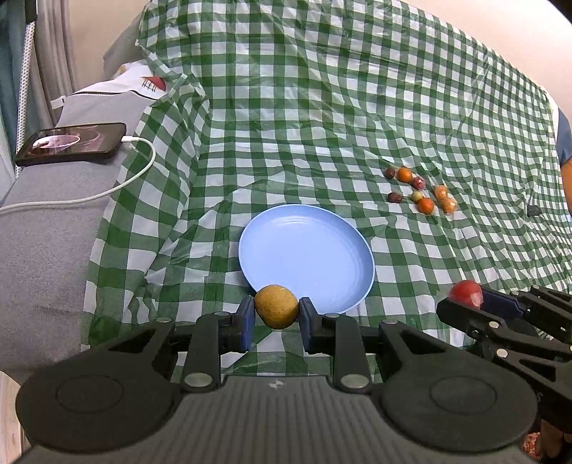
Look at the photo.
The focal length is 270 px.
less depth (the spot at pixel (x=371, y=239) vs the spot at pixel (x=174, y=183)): The spot at pixel (x=174, y=183).
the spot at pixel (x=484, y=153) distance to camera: 64.3 centimetres.
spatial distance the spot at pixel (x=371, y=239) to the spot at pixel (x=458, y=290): 28.2 centimetres.
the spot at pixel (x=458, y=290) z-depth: 15.5 centimetres.
